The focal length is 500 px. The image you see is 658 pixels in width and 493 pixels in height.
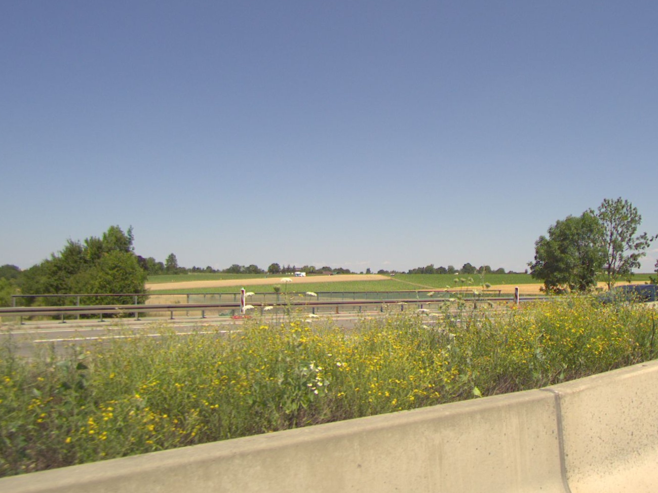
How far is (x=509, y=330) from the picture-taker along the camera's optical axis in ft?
12.5

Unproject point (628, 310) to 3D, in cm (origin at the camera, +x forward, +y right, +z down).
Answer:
(468, 294, 60)

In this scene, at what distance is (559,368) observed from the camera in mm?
3303

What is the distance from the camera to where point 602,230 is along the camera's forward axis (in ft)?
135

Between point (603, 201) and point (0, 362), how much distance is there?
1644 inches

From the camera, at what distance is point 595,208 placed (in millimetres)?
40176

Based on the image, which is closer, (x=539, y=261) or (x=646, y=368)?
(x=646, y=368)

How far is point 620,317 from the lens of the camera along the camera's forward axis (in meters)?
4.97

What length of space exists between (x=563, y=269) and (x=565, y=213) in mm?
4702

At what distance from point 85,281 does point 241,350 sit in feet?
114

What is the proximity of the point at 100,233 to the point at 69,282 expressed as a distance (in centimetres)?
482

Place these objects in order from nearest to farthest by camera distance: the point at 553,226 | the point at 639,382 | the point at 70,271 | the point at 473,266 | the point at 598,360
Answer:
1. the point at 639,382
2. the point at 598,360
3. the point at 473,266
4. the point at 70,271
5. the point at 553,226

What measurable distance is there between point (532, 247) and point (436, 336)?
3917 centimetres

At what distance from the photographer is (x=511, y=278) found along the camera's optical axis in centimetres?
3020

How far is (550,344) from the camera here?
12.8 feet

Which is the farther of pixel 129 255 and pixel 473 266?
pixel 129 255

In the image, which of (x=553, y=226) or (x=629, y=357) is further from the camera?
(x=553, y=226)

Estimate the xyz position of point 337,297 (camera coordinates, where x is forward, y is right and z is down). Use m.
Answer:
(25.05, 0.48, 2.47)

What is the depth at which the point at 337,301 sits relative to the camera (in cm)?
2509

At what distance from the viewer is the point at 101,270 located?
34.7 metres

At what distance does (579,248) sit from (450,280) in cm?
3679

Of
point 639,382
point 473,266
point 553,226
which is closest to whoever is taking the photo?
point 639,382

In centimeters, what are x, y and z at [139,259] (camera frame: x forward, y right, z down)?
(4004, -1468, 102)
